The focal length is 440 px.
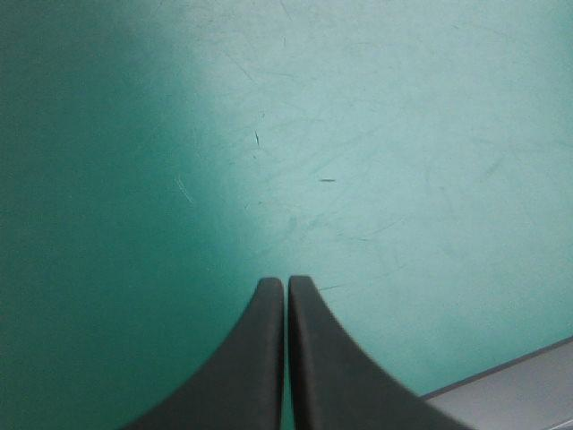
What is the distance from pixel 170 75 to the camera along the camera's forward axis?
274mm

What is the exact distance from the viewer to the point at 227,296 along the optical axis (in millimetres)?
247

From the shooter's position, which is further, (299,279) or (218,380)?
(299,279)

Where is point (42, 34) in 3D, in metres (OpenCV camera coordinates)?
(-0.150, -0.099, 0.279)

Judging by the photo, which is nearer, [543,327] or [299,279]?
[299,279]

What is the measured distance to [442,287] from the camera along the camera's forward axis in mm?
247

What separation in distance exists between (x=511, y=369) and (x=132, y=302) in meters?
0.207

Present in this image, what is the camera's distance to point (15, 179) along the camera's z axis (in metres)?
0.261

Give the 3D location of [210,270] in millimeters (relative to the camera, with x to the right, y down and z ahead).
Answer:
(-41, 44, 250)

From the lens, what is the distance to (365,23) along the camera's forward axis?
0.917ft

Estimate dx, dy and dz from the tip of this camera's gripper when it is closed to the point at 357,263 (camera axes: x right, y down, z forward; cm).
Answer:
(4.1, 0.8, 13.0)

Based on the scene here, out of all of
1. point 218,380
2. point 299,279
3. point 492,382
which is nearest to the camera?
point 218,380

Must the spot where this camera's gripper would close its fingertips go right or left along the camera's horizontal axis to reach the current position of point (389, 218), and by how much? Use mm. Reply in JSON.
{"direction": "right", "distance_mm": 60}

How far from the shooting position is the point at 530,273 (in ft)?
0.815

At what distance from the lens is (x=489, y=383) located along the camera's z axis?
0.235 m

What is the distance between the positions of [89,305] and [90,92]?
0.414 ft

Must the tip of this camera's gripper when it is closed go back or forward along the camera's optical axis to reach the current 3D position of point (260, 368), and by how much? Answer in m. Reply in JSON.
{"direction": "back", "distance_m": 0.045}

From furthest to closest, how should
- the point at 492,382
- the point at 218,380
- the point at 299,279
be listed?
1. the point at 492,382
2. the point at 299,279
3. the point at 218,380

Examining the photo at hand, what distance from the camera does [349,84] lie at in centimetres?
27.2

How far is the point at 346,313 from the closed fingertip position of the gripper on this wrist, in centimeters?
13.4

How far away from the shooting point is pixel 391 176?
260 millimetres

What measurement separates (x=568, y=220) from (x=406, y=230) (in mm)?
92

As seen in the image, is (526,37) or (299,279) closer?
(299,279)

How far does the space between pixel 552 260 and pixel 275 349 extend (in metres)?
0.226

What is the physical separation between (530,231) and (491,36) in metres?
0.122

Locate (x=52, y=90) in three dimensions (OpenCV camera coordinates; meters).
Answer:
(-0.140, -0.063, 0.272)

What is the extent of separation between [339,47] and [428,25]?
57 millimetres
